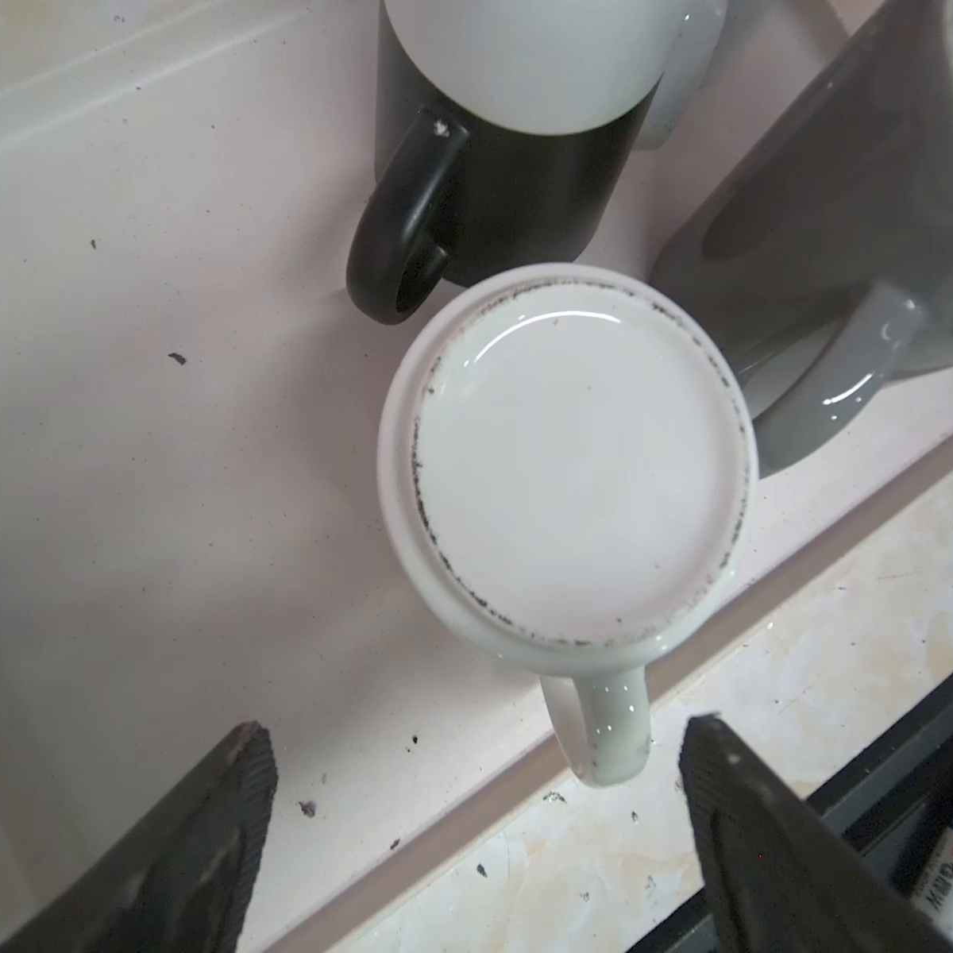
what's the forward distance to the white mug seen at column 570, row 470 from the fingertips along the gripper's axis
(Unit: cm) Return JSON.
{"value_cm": 3.2}

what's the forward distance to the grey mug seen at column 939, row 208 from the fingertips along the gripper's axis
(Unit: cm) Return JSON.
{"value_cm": 4.3}

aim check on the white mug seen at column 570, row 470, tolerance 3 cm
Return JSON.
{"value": false}

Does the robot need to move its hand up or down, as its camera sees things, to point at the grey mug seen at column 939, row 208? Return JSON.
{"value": "up"}

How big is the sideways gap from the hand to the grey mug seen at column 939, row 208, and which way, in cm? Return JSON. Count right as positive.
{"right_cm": 8.6}

